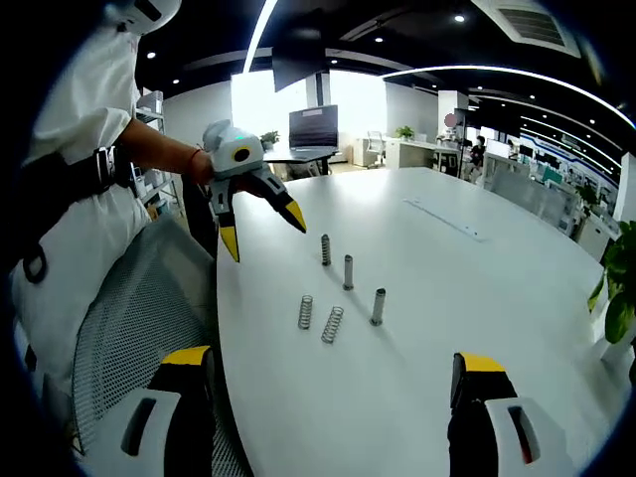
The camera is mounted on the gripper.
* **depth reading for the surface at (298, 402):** 18.1 centimetres.
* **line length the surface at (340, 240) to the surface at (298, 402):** 32.6 centimetres.
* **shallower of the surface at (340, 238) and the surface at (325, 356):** The surface at (325, 356).
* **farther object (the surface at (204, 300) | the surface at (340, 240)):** The surface at (340, 240).
